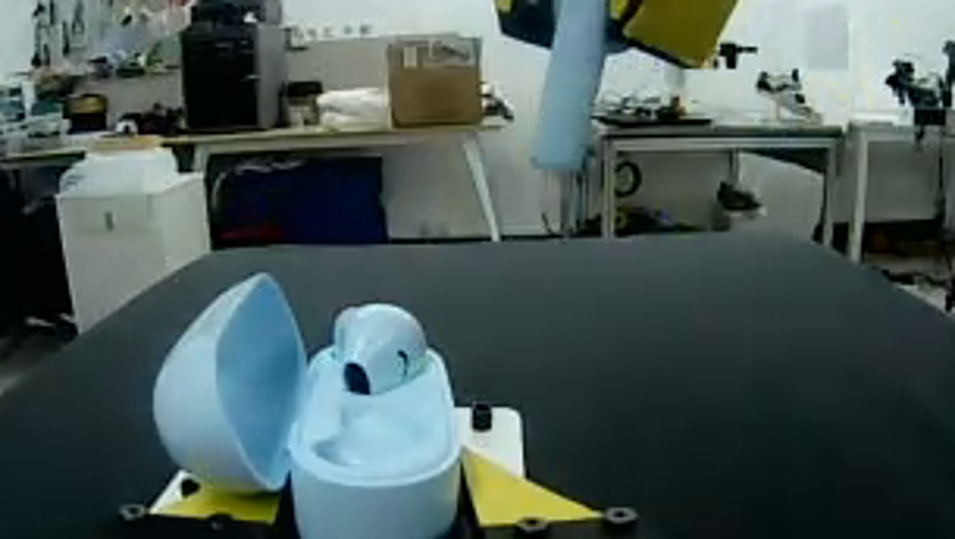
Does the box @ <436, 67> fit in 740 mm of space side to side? Yes.
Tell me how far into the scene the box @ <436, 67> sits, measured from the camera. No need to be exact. Estimated at 96 in.
